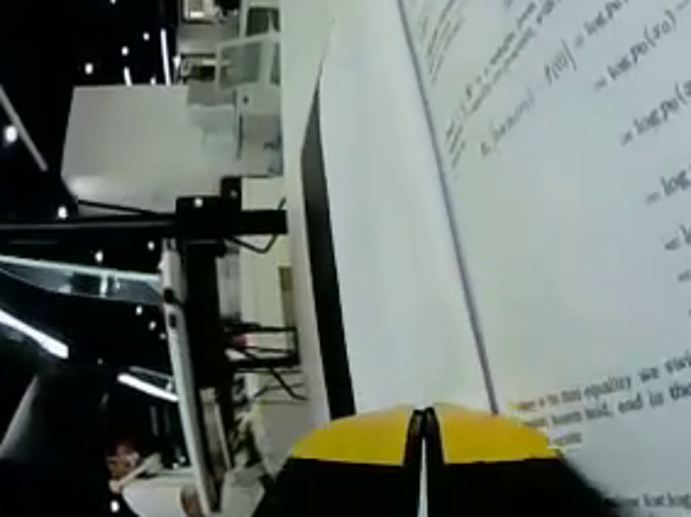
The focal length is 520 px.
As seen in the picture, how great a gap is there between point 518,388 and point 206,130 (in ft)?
13.734

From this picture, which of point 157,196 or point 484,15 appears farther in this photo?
point 157,196

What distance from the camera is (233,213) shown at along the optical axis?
656 mm

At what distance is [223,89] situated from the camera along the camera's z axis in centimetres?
330.8

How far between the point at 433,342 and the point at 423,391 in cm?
2.0

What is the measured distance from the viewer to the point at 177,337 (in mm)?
485

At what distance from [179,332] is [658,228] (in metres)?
0.479

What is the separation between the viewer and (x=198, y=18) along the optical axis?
4.655 metres

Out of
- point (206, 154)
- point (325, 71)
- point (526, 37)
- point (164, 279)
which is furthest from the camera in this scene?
point (206, 154)

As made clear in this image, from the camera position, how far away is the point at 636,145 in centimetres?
6.2

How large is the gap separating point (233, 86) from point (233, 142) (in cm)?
86.0

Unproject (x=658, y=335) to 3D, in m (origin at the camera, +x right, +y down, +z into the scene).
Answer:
(0.041, 0.012, 0.060)

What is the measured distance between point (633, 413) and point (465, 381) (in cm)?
6.1

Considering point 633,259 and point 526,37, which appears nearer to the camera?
point 633,259

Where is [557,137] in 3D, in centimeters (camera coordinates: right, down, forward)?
(3.6, -2.0, 8.0)

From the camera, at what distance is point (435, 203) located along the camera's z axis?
136 mm

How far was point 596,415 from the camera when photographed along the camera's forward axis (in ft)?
0.241

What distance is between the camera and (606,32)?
0.064 metres

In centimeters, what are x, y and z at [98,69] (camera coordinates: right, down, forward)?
(-263.2, -185.3, 468.6)

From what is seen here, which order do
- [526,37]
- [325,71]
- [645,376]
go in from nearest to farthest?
1. [645,376]
2. [526,37]
3. [325,71]

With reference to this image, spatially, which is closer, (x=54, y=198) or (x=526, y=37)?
(x=526, y=37)

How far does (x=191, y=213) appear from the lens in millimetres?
625

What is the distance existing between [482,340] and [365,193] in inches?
4.91
